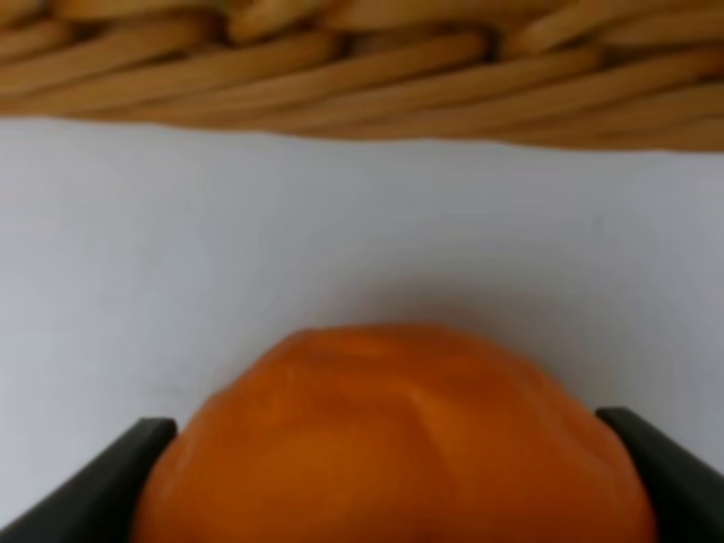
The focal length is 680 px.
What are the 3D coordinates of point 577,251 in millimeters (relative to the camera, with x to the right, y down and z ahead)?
(42, -5, 132)

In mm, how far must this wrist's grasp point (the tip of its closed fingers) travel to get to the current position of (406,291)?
31

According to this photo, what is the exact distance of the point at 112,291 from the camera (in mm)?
136

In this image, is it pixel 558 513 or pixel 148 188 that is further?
pixel 148 188

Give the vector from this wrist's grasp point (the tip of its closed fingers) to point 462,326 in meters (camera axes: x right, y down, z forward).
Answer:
(0.015, -0.021, 0.014)

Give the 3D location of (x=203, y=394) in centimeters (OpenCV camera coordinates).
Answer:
(-3.2, 2.4, 13.7)

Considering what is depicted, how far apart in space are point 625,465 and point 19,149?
0.122 metres

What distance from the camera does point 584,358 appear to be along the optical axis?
0.133 m

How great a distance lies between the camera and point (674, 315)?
0.432 feet

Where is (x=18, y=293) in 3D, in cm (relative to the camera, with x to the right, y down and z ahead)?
(-6.8, 0.3, 13.7)

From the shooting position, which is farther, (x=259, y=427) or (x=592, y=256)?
(x=592, y=256)

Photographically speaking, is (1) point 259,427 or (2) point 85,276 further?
(2) point 85,276

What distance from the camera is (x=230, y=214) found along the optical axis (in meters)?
0.134

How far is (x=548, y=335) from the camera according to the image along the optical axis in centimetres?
13.3

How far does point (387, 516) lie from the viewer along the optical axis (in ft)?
0.248

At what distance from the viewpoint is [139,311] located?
5.36 inches

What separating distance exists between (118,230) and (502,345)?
0.079m

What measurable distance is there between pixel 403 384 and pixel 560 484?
0.070 feet

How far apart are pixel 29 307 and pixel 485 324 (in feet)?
0.297

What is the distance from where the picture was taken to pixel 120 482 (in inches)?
4.21

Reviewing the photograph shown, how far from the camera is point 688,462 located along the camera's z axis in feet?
0.329

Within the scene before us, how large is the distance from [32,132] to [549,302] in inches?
4.18

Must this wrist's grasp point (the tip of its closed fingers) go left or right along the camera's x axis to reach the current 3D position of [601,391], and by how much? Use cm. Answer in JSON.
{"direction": "right", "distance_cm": 4.2}
